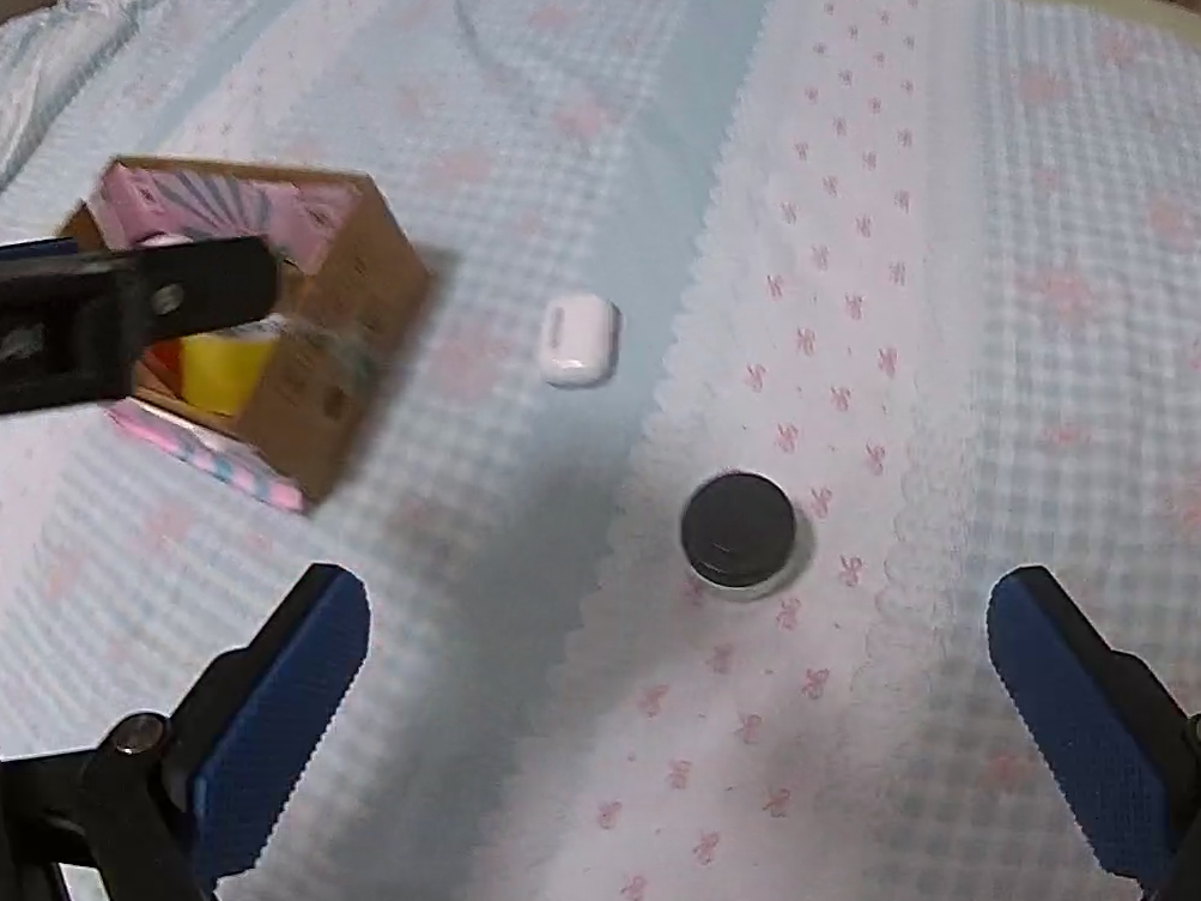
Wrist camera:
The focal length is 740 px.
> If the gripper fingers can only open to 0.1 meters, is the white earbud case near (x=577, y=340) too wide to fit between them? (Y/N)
N
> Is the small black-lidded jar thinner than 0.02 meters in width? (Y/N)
N
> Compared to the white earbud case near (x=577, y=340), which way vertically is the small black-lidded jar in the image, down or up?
down
